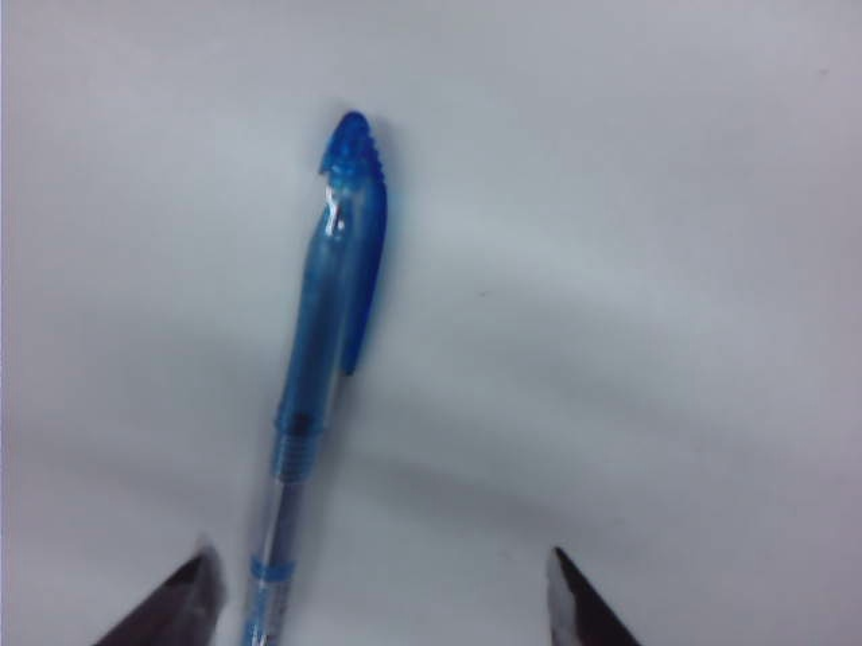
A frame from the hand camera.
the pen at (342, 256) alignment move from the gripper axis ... left 0.5in; up 1.1in
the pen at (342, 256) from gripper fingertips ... 2.4in
